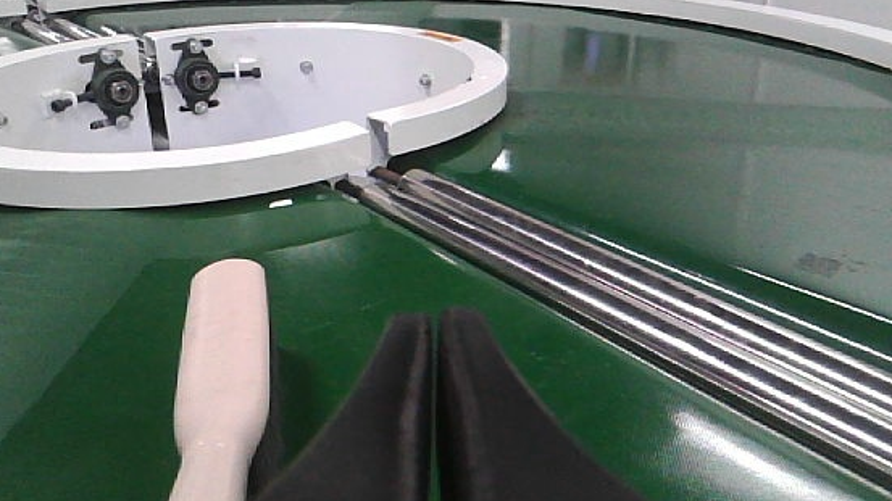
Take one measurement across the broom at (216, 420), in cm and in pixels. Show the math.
Physical size: about 3.6 cm
Endpoints: (174, 414), (265, 428)
Size in the image = sqrt((265 - 174)^2 + (428 - 414)^2) = 92 px
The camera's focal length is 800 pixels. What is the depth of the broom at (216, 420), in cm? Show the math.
Distance from the camera = focal length * physical size / size in the image = 800 * 3.6 / 92 = 31.3 cm
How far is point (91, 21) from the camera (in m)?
1.46
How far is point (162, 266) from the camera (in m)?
0.54
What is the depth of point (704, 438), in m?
0.37
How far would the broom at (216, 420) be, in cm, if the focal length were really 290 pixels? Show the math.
Distance from the camera = focal length * physical size / size in the image = 290 * 3.6 / 92 = 11.3 cm
